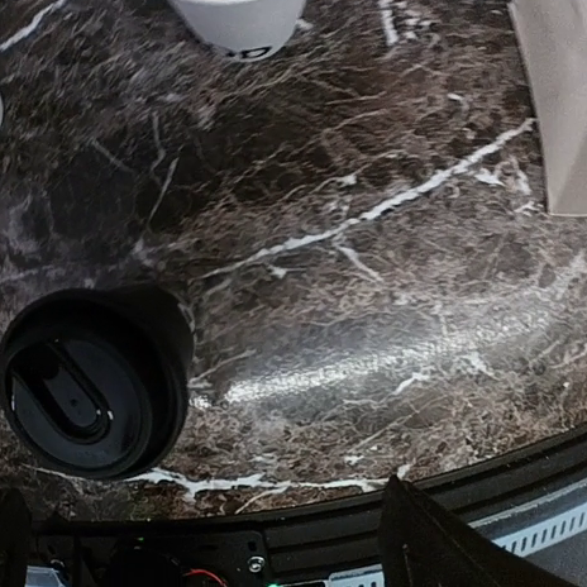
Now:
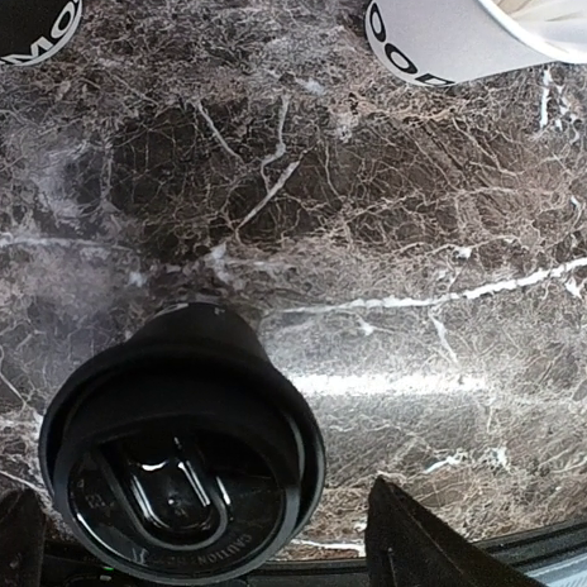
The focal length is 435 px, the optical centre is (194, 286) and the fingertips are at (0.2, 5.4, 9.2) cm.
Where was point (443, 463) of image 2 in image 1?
[411, 381]
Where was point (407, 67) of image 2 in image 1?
[228, 53]
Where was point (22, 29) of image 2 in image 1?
out of view
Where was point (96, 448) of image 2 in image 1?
[15, 371]
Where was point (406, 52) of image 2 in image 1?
[219, 42]
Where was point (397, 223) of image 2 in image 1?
[274, 176]
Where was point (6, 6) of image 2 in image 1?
out of view
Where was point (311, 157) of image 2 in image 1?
[187, 150]
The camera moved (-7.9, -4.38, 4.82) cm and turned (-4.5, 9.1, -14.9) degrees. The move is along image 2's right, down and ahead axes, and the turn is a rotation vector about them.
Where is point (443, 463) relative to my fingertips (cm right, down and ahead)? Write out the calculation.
Same point in image 1: (411, 381)
Lens distortion: too large to triangulate
Depth: about 23.4 cm
Right of the camera: about 16.2 cm
Down from the camera: about 11.5 cm
Offset = (right, down, depth) - fingertips = (16.2, 11.5, 23.4) - (0.2, 5.4, 9.2) = (16.0, 6.1, 14.2) cm
Between the fingers? no
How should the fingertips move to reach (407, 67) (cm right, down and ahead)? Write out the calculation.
Same point in image 1: (228, 53)
Lens distortion: too large to triangulate
Depth: about 16.9 cm
Right of the camera: about 10.0 cm
Down from the camera: about -10.2 cm
Offset = (right, down, depth) - fingertips = (10.0, -10.2, 16.9) - (0.2, 5.4, 9.2) = (9.8, -15.6, 7.7) cm
Between the fingers? no
